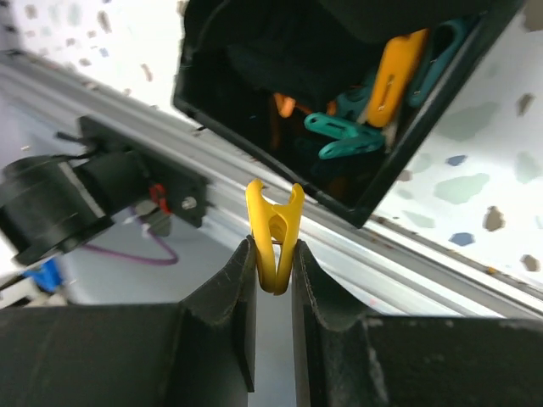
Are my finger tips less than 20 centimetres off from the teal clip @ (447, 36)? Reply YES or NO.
YES
